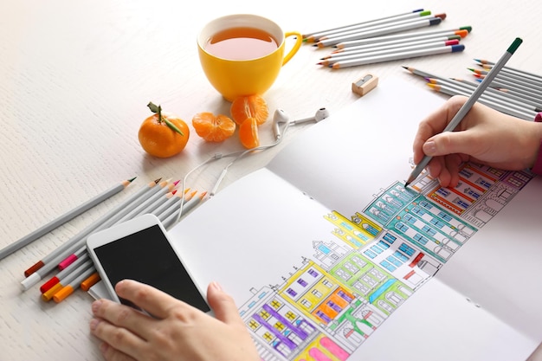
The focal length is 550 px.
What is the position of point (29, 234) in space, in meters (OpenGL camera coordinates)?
(-0.30, -0.07, -0.69)

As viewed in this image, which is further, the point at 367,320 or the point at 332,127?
the point at 332,127

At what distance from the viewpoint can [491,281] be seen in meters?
0.62

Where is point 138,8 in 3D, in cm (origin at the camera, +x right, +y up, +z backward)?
(-27, 35, -111)

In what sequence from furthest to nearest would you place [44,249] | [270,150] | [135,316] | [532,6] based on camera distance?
[532,6] > [270,150] > [44,249] > [135,316]

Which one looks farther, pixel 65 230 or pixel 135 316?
pixel 65 230

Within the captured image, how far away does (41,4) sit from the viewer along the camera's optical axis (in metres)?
1.12

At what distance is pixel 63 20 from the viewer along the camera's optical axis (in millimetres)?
1076

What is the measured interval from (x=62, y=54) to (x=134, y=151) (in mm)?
313

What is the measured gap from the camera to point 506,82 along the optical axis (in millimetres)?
882

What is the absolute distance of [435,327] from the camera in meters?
0.58

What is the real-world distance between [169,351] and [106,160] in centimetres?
35

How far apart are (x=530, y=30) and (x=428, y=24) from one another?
19 centimetres

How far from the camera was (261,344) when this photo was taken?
1.88 ft

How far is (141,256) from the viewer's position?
0.64m

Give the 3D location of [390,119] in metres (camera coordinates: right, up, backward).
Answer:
(0.18, 0.09, -0.84)

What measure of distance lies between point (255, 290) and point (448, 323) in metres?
0.21

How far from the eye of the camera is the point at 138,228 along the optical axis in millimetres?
665

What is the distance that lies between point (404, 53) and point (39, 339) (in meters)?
0.72

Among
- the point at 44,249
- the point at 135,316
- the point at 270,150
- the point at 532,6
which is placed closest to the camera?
the point at 135,316

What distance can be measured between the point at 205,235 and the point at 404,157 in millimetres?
306

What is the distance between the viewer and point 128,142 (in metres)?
0.83

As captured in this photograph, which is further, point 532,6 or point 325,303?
point 532,6
